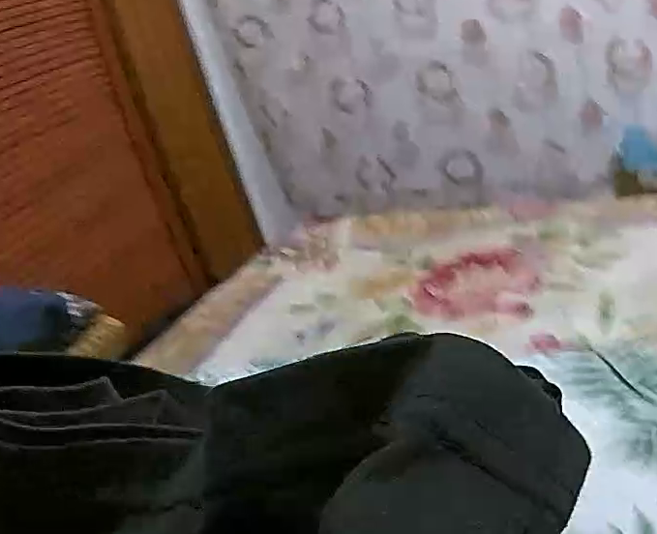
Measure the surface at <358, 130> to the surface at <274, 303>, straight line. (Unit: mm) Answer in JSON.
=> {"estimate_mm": 1133}
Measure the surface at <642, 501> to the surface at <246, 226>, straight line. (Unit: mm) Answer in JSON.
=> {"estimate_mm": 2098}
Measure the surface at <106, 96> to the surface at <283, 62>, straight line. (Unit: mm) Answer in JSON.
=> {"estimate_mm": 1009}
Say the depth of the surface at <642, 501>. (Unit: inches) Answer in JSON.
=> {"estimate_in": 8.4}
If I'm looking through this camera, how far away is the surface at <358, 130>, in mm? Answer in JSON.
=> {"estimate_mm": 2139}
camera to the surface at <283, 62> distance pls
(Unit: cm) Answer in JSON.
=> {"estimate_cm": 214.8}
